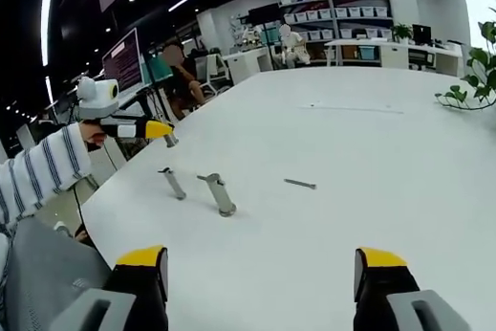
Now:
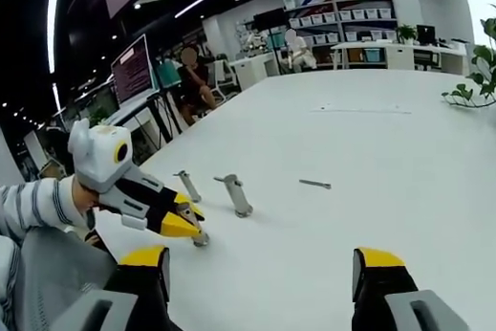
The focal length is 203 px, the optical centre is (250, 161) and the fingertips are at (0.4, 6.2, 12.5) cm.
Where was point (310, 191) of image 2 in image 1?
[296, 191]
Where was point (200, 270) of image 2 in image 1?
[184, 267]
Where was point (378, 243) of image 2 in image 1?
[374, 242]
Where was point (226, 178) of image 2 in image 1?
[209, 177]
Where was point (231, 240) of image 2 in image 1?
[215, 239]
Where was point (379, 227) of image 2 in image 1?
[367, 228]
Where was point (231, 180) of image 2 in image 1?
[214, 179]
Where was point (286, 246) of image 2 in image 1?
[269, 246]
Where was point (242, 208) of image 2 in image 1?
[225, 207]
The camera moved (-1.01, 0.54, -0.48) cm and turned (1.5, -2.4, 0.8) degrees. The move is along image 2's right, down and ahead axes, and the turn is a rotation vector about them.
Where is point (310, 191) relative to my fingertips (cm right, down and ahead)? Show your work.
In image 1: (296, 191)
Lens distortion: small
Corrected for the turn = (296, 191) rotated by (-1.5, 2.4, -0.8) degrees = (306, 196)
Parallax in y = 196 - 191 = 5 px, too small to triangulate
Depth by eye: about 29.1 cm
Right of the camera: about 9.0 cm
Down from the camera: about 4.5 cm
Offset = (right, down, depth) - fingertips = (9.0, 4.5, 29.1) - (0.4, 6.2, 12.5) = (8.6, -1.7, 16.6) cm
Between the fingers? no
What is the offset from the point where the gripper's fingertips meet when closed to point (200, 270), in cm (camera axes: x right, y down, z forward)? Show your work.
In image 1: (184, 267)
Lens distortion: too large to triangulate
Depth by eye: about 22.7 cm
Right of the camera: about -6.4 cm
Down from the camera: about 13.8 cm
Offset = (right, down, depth) - fingertips = (-6.4, 13.8, 22.7) - (0.4, 6.2, 12.5) = (-6.8, 7.6, 10.2) cm
Between the fingers? no
